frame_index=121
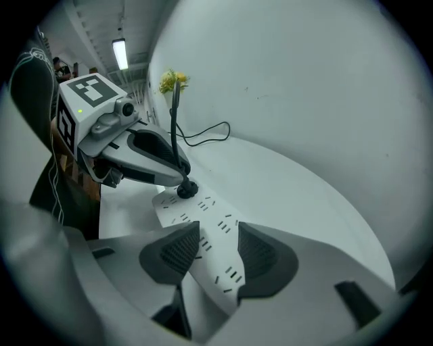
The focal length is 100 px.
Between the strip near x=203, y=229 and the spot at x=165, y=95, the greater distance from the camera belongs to the spot at x=165, y=95.
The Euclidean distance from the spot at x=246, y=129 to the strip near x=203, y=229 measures 0.435m.
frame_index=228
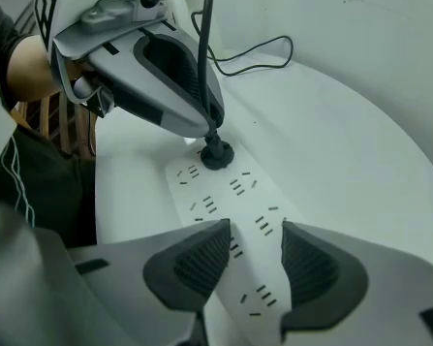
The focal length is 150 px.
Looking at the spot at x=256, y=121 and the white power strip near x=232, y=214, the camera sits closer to the white power strip near x=232, y=214.
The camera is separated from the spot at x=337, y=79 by 0.230m.
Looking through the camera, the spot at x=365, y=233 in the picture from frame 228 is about 0.096m away.
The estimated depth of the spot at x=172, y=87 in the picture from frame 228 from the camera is 0.099m.
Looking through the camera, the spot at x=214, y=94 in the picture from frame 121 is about 0.486m away.
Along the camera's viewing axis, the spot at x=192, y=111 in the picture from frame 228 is 0.105m out.
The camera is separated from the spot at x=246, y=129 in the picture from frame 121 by 0.428m.
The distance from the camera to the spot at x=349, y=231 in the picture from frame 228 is 0.103m.
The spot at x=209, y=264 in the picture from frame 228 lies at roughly 0.092m from the camera.
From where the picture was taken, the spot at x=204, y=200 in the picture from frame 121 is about 0.153m away.
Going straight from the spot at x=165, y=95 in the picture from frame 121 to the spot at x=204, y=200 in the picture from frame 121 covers 0.496m.
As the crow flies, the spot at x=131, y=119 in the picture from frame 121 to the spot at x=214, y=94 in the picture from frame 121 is 0.531m.
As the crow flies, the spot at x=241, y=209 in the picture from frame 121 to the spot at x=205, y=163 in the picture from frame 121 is 0.175m.
